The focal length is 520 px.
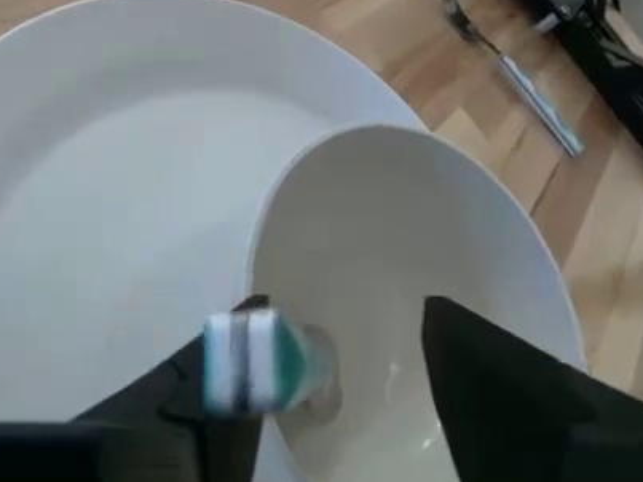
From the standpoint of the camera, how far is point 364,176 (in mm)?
200

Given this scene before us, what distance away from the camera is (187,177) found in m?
0.231

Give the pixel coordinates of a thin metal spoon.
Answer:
[251, 359]

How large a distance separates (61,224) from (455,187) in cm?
15.9

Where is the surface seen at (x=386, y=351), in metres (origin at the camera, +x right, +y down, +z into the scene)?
(0.030, 0.050, 0.237)

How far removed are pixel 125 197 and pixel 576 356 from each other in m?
0.197

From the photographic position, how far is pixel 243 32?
253mm

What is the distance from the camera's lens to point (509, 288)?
0.232m

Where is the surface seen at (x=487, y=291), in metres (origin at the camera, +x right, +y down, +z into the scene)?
(0.075, 0.023, 0.237)

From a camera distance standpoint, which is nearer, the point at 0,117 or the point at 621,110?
the point at 0,117

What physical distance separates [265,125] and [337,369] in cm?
12.7

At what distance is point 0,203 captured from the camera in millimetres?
186

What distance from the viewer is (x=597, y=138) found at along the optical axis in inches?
18.77

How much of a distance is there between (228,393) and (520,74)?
426mm

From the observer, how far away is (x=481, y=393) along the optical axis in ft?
0.263

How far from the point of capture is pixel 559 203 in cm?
39.8

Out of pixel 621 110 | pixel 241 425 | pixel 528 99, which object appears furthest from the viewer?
pixel 621 110

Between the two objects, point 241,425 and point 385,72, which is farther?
point 385,72
